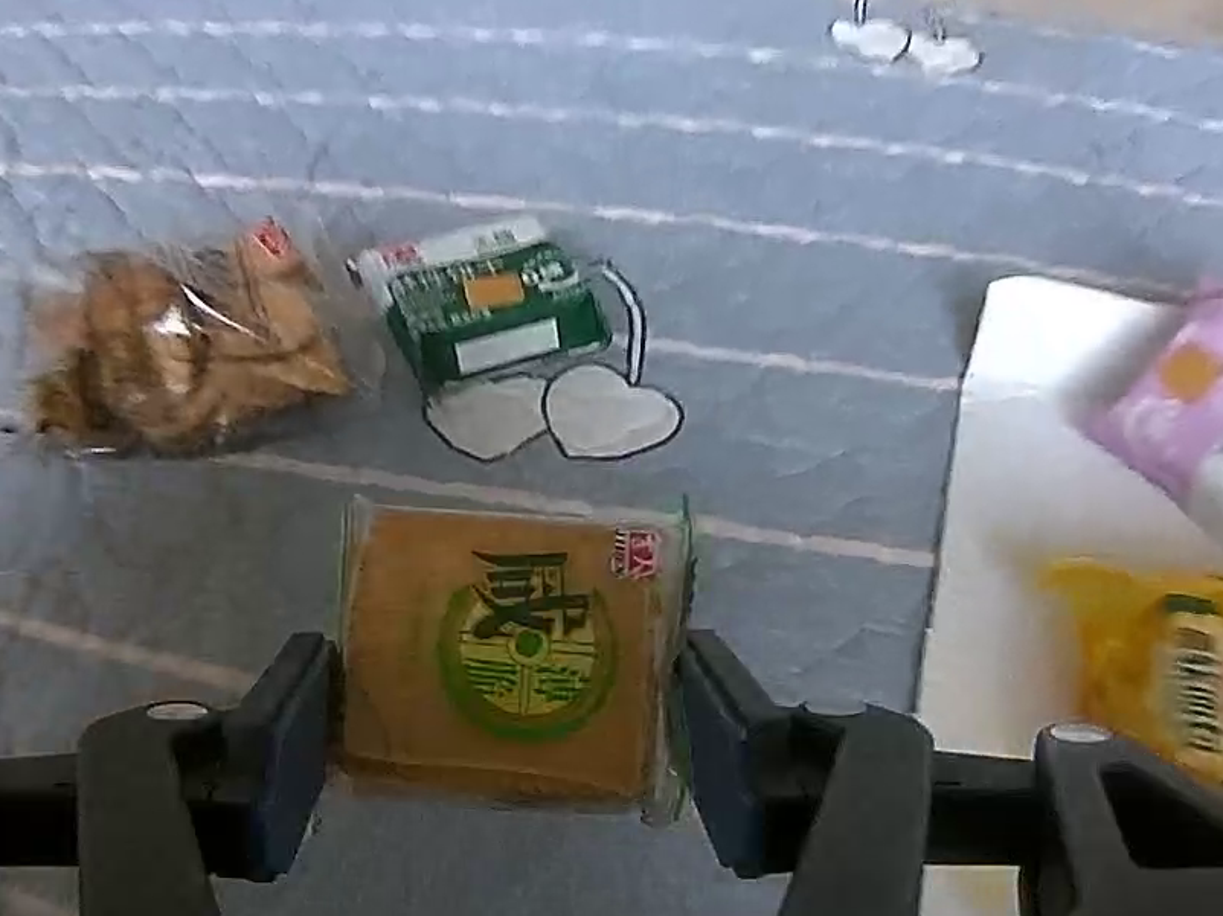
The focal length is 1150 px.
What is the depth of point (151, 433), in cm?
31.2
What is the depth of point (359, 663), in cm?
12.4
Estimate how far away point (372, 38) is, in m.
0.52
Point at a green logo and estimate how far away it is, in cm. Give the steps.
Position in the image: (529, 656)
Edges: (526, 555), (526, 739)
Size in pixels = 739 - 555 = 184 px
True size ≈ 2.1 cm
Distance from the camera = focal length * true size / size in pixels = 1150 * 2.1 / 184 = 13.1 cm
